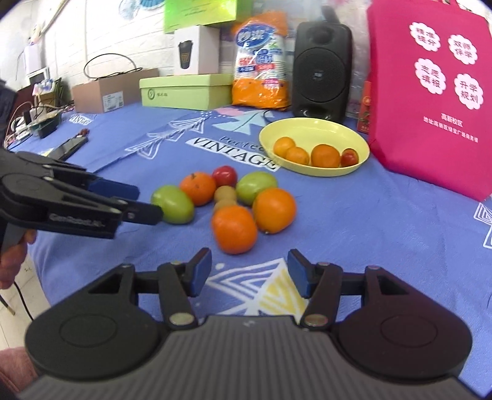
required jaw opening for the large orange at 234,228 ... 3 cm
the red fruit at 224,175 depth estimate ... 26 cm
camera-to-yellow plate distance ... 41 cm
